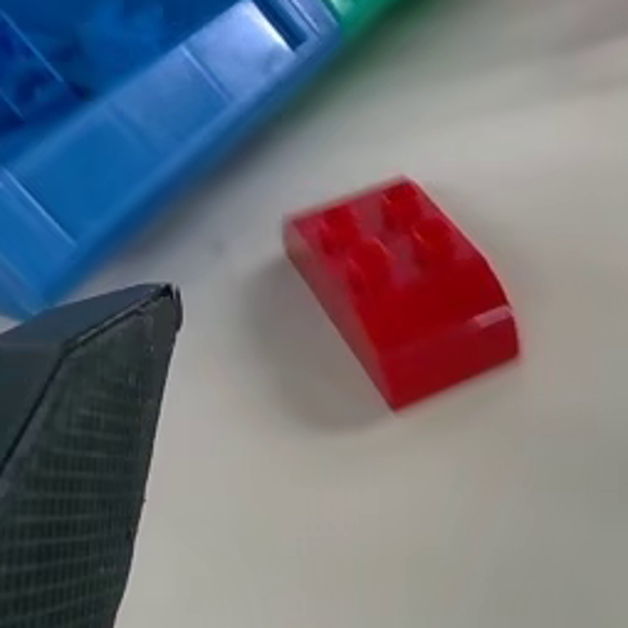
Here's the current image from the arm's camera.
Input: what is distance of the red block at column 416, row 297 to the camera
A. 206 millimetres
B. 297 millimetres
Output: A
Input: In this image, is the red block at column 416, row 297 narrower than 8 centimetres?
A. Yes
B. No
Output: A
